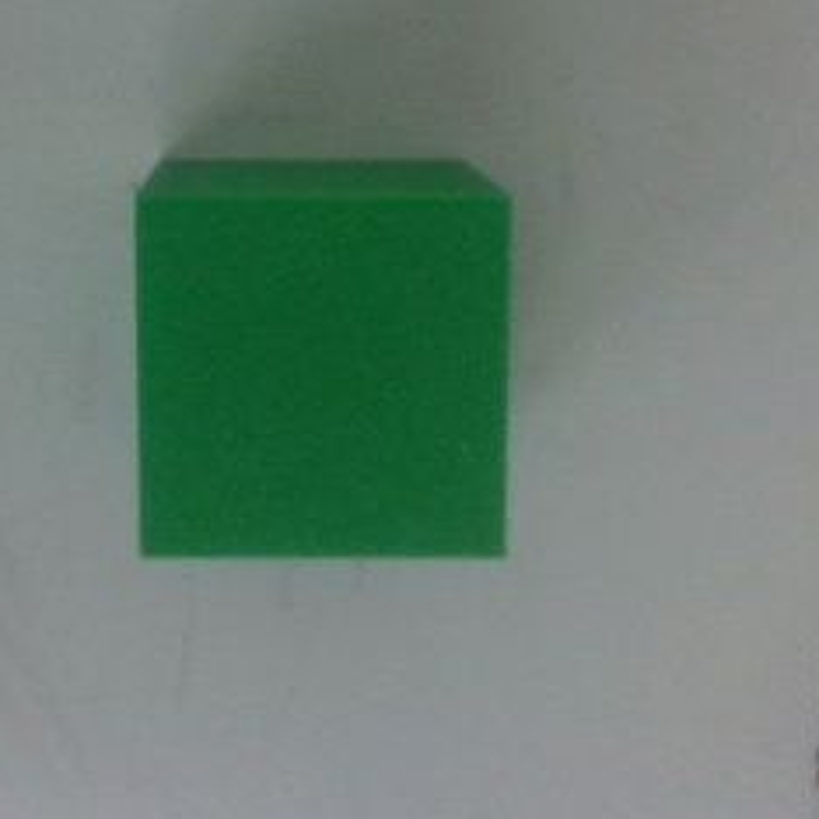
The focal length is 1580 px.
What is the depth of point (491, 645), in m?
0.266
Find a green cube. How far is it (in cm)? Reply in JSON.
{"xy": [320, 362], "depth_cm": 20.2}
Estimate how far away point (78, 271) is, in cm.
25.4
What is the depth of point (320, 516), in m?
0.205
